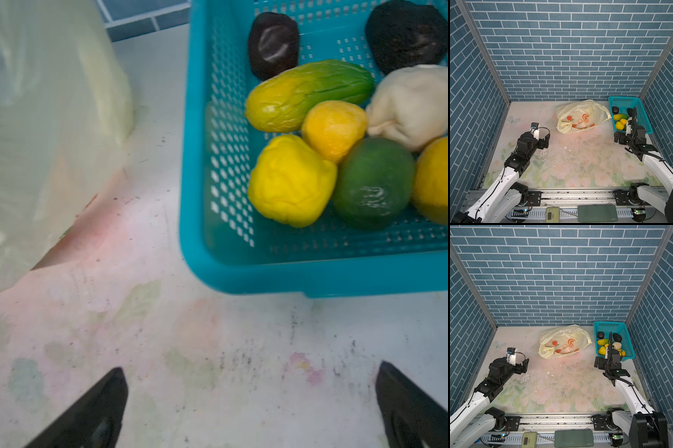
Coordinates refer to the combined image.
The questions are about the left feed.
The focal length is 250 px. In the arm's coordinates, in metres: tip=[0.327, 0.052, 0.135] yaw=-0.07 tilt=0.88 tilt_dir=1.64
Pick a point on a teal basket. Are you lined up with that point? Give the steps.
Teal basket: pixel (387, 271)
Where the gripper would land if lowered straight down: (269, 362)
Gap right in the picture ≈ 0.063 m
Gap up in the picture ≈ 0.039 m
Picture right, in the arm's axes = (cos(yaw), sin(yaw)) = (cos(-0.07), sin(-0.07)) = (0.998, -0.070)
Picture up, in the arm's axes = (-sin(yaw), cos(yaw)) = (0.070, 0.998)
Move = gap right × picture right + gap up × picture up = 0.063 × (0.998, -0.070) + 0.039 × (0.070, 0.998) = (0.066, 0.035) m
Target = tip + move = (0.327, 0.052) + (0.066, 0.035) = (0.393, 0.087) m
Length of the move = √(0.066² + 0.035²) = 0.075 m
Lined up (within 0.02 m)? 0.075 ≥ 0.02, so no
